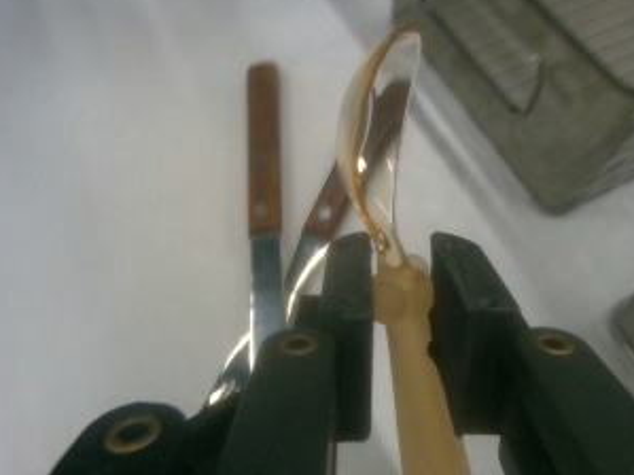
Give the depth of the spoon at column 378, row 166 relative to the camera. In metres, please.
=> 0.094m
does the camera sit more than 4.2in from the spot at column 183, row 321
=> yes
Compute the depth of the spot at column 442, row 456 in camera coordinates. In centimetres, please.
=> 6.6cm
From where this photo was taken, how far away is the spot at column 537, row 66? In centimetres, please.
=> 16.0cm
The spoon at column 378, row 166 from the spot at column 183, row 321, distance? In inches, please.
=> 5.0in
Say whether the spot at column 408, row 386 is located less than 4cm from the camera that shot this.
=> no
